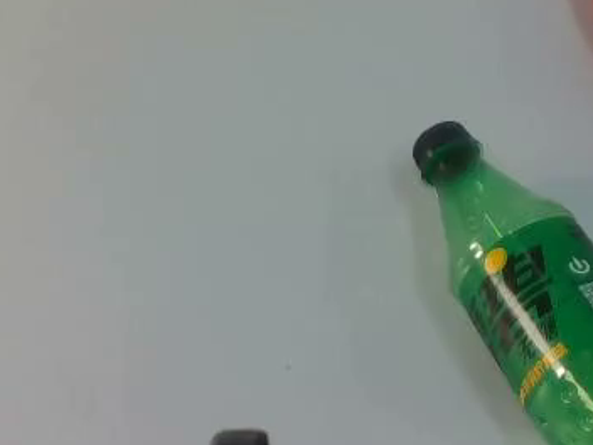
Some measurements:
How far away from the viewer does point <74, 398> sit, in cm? Maybe 45.3 cm.
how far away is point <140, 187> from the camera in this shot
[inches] Somewhere near 20.8 in.
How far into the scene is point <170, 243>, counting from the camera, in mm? It's roughly 504 mm from the lens.
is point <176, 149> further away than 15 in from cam yes
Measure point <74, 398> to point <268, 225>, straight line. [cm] It's about 12.5 cm.
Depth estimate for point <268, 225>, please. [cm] Maybe 50.9 cm.
